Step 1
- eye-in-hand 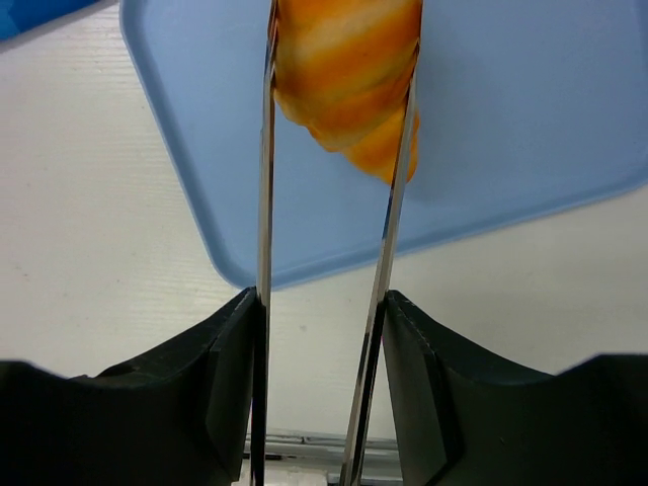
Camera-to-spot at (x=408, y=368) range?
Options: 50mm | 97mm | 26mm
97mm
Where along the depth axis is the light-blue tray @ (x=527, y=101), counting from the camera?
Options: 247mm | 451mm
247mm
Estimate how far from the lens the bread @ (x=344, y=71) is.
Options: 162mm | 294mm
162mm
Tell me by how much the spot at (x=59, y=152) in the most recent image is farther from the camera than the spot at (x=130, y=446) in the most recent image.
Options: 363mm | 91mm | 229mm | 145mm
229mm
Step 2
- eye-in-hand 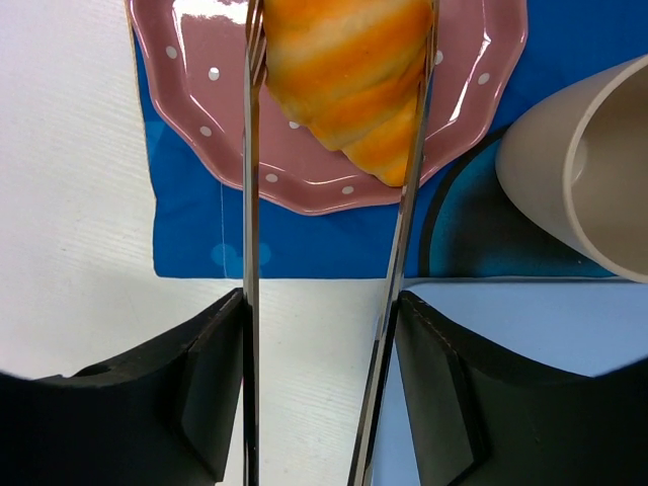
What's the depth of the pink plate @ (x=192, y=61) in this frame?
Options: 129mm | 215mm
215mm
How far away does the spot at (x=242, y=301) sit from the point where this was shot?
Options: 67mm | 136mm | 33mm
136mm
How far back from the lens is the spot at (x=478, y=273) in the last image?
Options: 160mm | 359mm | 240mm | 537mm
240mm
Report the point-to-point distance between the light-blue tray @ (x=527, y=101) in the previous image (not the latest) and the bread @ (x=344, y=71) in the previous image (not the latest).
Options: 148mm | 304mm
148mm
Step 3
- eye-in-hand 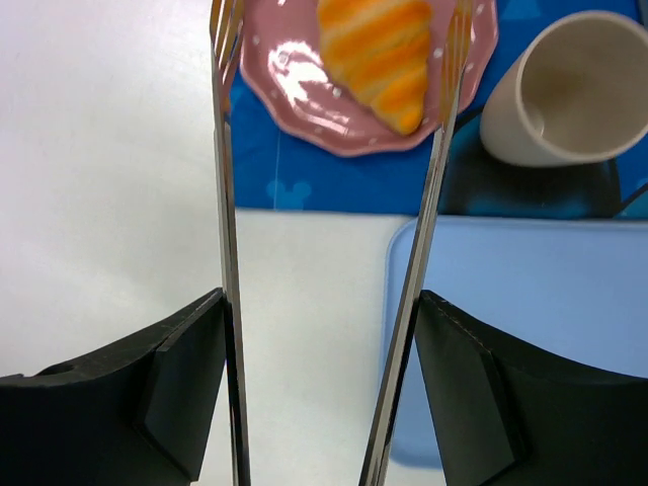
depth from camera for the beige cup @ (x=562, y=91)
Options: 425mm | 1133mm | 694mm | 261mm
261mm
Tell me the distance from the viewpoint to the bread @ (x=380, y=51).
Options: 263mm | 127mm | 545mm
263mm
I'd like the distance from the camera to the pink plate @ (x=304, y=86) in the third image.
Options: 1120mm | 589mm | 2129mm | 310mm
310mm
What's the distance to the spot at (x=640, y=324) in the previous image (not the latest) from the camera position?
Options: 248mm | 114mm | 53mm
248mm
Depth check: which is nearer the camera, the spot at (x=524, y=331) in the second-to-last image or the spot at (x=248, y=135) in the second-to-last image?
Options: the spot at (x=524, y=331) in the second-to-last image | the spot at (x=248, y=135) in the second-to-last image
the spot at (x=248, y=135) in the second-to-last image
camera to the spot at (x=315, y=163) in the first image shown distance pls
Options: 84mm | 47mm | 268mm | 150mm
268mm
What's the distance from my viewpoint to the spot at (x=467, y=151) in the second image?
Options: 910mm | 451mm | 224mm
224mm
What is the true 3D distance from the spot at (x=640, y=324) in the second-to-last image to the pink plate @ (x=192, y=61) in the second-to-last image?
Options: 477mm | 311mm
311mm
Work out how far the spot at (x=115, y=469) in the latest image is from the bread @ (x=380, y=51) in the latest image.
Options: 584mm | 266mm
266mm
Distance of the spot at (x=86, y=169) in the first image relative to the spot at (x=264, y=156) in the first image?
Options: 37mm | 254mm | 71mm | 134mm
134mm
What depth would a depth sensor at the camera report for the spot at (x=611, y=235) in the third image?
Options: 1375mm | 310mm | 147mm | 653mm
310mm
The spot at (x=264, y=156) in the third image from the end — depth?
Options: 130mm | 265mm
265mm
